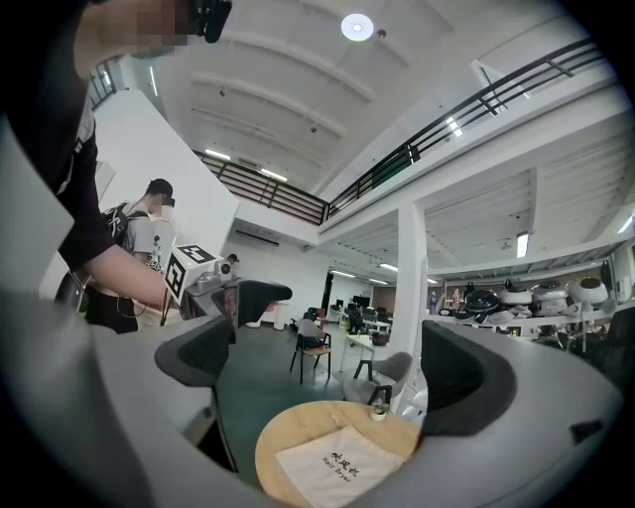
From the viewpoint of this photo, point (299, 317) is 4.1 m away.
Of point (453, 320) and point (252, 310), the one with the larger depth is point (453, 320).
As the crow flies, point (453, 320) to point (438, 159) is 1.5 m.
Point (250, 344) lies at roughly 2.4 m from the camera.
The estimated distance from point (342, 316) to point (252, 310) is 6.3 m.
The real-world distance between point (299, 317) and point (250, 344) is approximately 1.9 m.
